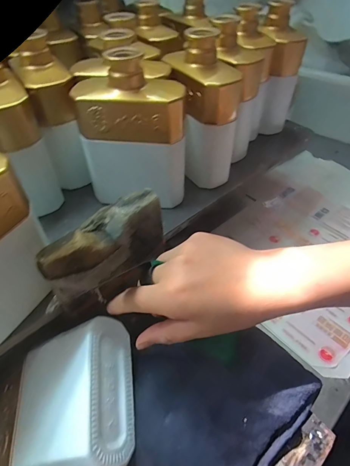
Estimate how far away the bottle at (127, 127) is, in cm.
33.1
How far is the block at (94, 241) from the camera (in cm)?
27.7
